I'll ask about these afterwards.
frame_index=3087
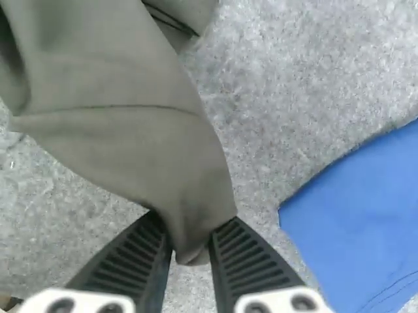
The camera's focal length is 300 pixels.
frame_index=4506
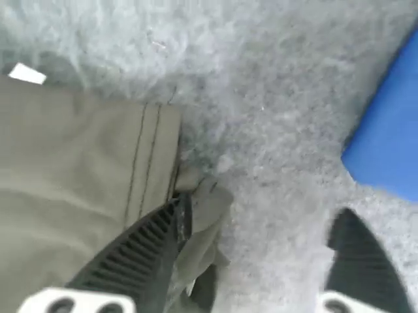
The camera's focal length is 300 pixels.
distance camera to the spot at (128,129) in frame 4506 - 15 cm.
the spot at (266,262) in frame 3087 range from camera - 9 cm.
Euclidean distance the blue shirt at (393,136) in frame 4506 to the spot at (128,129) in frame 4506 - 13 cm.
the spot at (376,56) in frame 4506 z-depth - 15 cm.
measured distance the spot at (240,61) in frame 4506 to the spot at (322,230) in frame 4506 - 12 cm.
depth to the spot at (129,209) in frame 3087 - 22 cm.
